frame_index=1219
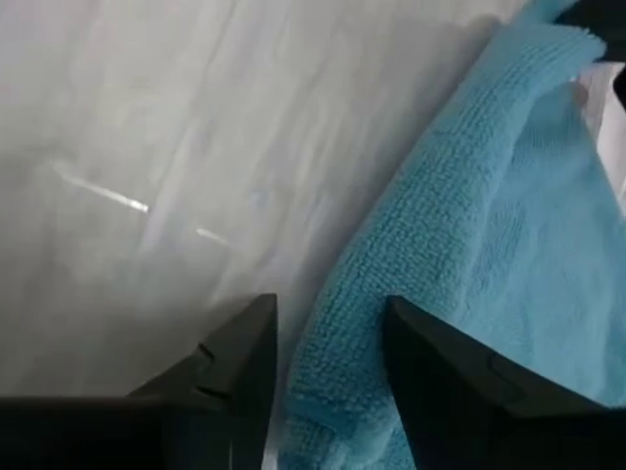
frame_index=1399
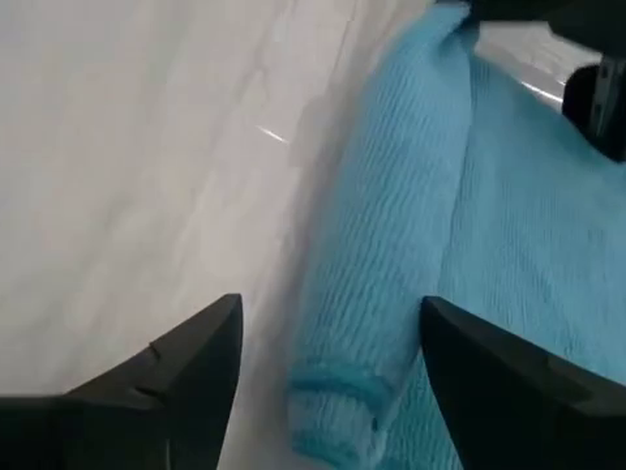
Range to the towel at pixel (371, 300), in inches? about 4.5 inches
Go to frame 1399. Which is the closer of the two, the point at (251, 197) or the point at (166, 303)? the point at (166, 303)
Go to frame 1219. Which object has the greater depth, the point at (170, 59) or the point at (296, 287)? the point at (296, 287)
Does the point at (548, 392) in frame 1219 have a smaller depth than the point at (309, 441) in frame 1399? yep
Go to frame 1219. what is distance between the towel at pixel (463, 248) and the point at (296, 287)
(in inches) about 1.9 inches
